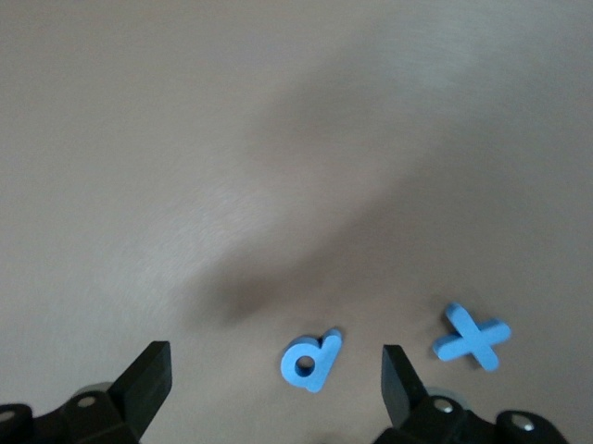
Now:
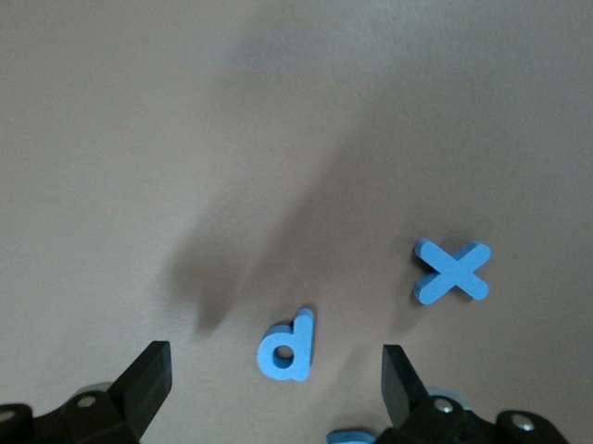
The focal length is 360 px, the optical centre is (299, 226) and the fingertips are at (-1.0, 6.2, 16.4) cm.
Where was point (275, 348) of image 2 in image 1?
[299, 357]
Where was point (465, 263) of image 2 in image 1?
[486, 335]
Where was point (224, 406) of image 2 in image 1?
[238, 405]
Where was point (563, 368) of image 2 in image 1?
out of view
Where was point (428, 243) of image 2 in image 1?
[460, 308]
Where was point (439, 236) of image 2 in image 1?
[470, 305]
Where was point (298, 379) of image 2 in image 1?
[313, 390]
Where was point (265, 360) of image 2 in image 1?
[288, 365]
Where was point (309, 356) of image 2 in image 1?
[327, 372]
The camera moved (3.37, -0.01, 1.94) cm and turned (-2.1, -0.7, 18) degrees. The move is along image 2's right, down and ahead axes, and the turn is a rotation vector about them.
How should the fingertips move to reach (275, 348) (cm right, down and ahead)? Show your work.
Match in image 1: (299, 357)
Lens distortion: small
Corrected for the turn = (299, 357) rotated by (2.1, 0.7, -18) degrees = (341, 336)
Shift in x = 341 − 275 = 66 px
Pixels from centre = 341 − 299 = 42 px
Depth = (focal length × move right − pixels from centre × move ahead) ÷ shift = (360 × 3.37 − 42 × 1.94) ÷ 66 = (1213.2 − 81.48) ÷ 66 = 1131.72 ÷ 66 = 17.1 cm
Right of the camera = (x − centre x) × depth ÷ focal length = (275 − 299) × 17.1 ÷ 360 = -1.1 cm
Down from the camera = (y − centre y) × depth ÷ focal length = (348 − 226) × 17.1 ÷ 360 = 5.8 cm
Offset = (right, down, depth) − fingertips = (-1.1, 5.8, 17.1) − (-1.0, 6.2, 16.4) = (-0.1, -0.4, 0.7) cm
Between the fingers? maybe
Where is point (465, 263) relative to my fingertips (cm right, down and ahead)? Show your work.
Match in image 1: (486, 335)
Lens distortion: small
Corrected for the turn = (486, 335) rotated by (2.1, 0.7, -18) degrees = (513, 258)
Shift in x = 513 − 465 = 48 px
Pixels from centre = 513 − 299 = 214 px
Depth = (focal length × move right − pixels from centre × move ahead) ÷ shift = (360 × 3.37 − 214 × 1.94) ÷ 48 = (1213.2 − 415.16) ÷ 48 = 798.04 ÷ 48 = 16.6 cm
Right of the camera = (x − centre x) × depth ÷ focal length = (465 − 299) × 16.6 ÷ 360 = 7.7 cm
Down from the camera = (y − centre y) × depth ÷ focal length = (263 − 226) × 16.6 ÷ 360 = 1.7 cm
Offset = (right, down, depth) − fingertips = (7.7, 1.7, 16.6) − (-1.0, 6.2, 16.4) = (8.7, -4.5, 0.2) cm
Between the fingers? no
